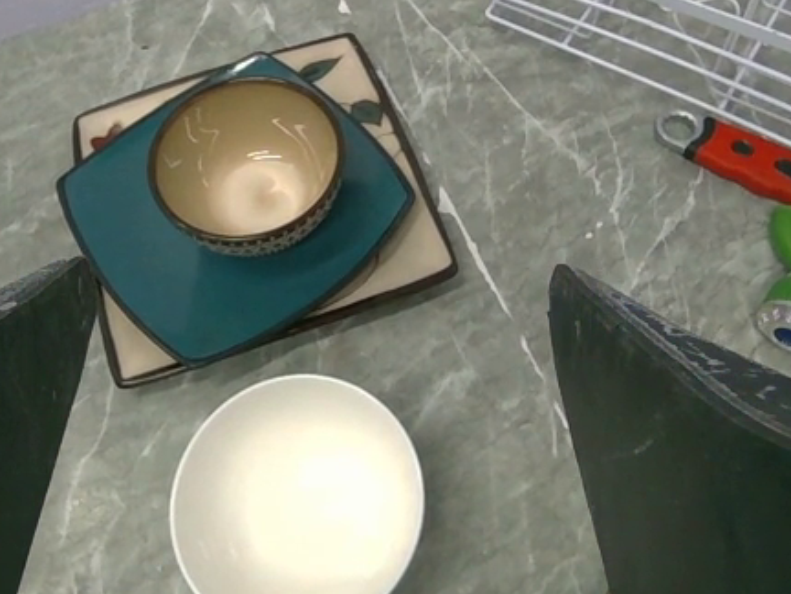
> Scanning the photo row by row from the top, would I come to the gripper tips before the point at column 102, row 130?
no
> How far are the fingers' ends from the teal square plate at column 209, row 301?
0.319m
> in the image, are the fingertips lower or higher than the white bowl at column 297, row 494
higher
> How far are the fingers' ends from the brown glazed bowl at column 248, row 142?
0.345m
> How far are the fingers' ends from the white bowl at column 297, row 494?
0.288m
